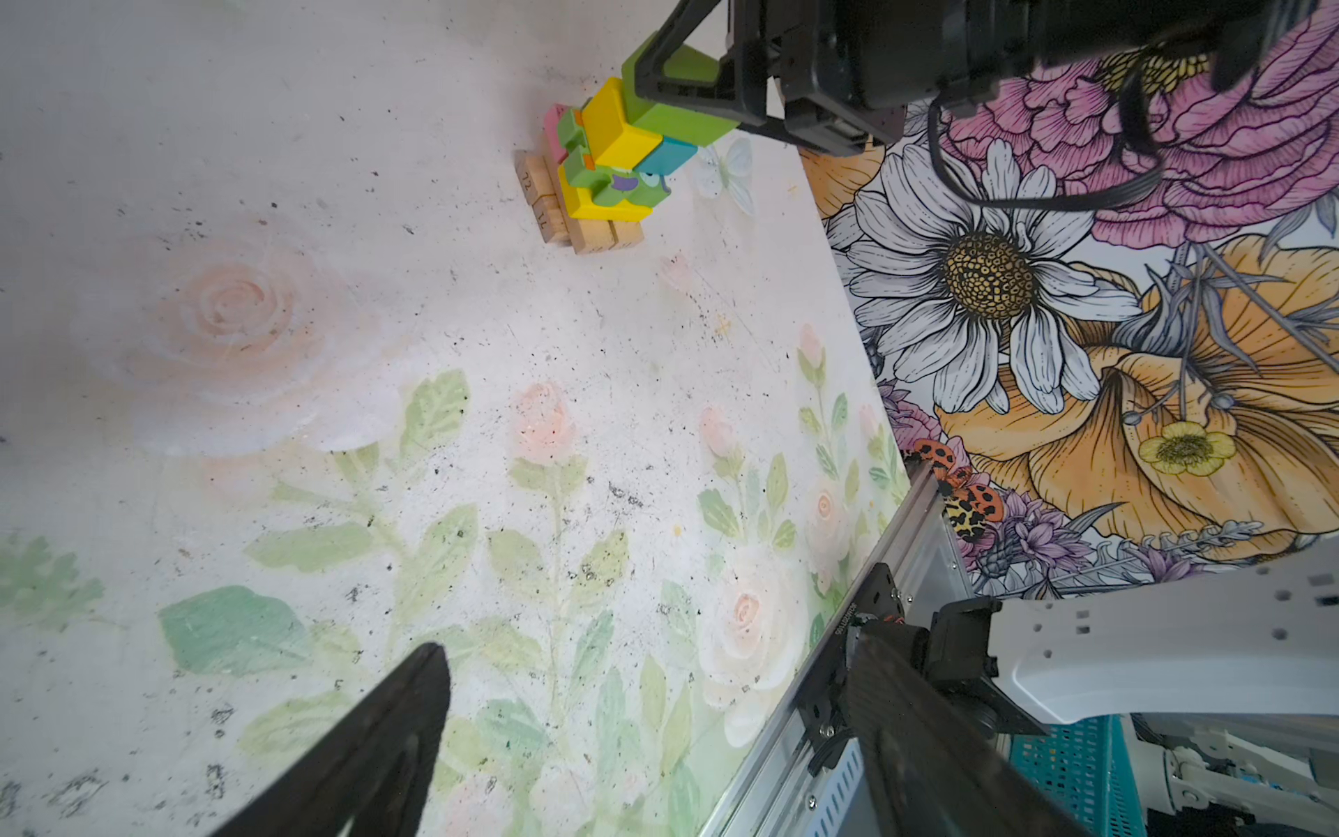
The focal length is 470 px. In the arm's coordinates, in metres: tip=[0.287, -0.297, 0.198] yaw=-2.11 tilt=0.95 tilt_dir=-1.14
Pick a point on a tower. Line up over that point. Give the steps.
Tower: pixel (605, 182)
Going straight down, the gripper lands at: (414, 598)
Error right in the picture ≈ 0.065 m
Error up in the picture ≈ 0.219 m
Picture right, in the arm's axes = (cos(yaw), sin(yaw)) = (cos(-2.11), sin(-2.11)) = (-0.513, -0.858)
Picture up, in the arm's axes = (-sin(yaw), cos(yaw)) = (0.858, -0.513)
Move = error right × picture right + error up × picture up = 0.065 × (-0.513, -0.858) + 0.219 × (0.858, -0.513) = (0.155, -0.168) m
Target = tip + move = (0.287, -0.297) + (0.155, -0.168) = (0.442, -0.465) m
Distance to move = √(0.155² + (-0.168)²) = 0.229 m
Already lined up (within 0.02 m)? 0.229 ≥ 0.02, so no
